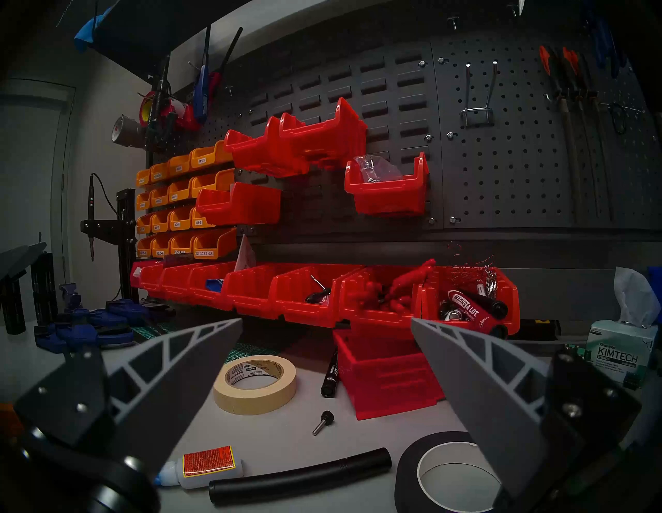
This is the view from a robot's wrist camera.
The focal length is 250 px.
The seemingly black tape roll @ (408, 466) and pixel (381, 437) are 70 mm apart.
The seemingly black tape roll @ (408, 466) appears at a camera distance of 180 mm.
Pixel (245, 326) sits 609 mm from the camera.
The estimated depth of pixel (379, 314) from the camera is 313 mm.
